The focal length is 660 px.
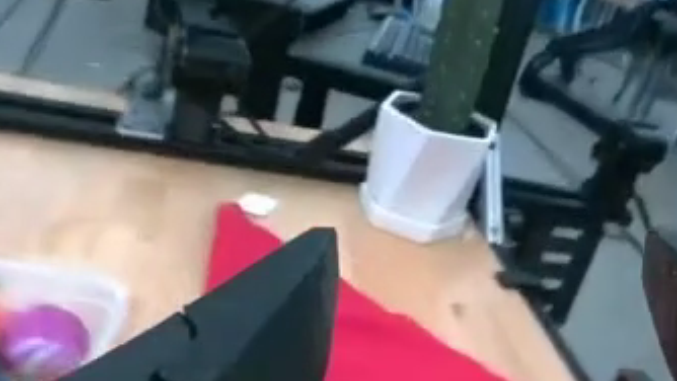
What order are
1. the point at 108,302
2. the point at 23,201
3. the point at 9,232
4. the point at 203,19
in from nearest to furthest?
the point at 108,302 → the point at 9,232 → the point at 23,201 → the point at 203,19

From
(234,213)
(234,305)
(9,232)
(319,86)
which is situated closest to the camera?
(234,305)

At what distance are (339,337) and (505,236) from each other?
0.415 metres

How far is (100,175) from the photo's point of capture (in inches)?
28.45

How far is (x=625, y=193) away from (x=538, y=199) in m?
0.135

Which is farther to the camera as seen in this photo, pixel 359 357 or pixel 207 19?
pixel 207 19

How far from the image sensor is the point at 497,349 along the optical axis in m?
0.589

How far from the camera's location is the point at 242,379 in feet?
0.235

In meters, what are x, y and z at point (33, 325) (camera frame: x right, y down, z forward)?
(-0.183, 0.081, 0.436)

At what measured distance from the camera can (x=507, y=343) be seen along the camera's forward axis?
603 mm

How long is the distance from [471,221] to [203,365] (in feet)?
2.537

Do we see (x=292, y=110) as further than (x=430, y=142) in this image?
Yes

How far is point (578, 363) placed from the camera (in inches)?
23.09

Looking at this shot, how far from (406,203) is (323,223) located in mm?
94

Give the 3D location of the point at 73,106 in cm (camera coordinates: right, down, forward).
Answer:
(-30.9, -10.2, 82.7)

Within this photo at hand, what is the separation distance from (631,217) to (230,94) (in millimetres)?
597

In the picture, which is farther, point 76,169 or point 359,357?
point 76,169

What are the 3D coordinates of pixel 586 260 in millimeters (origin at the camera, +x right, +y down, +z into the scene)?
(362, 103, 923)

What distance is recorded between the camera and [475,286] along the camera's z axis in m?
0.684

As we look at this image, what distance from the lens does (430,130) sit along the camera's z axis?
681 millimetres

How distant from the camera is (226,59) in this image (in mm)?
761

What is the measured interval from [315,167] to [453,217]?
0.630ft

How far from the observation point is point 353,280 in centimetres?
64.3
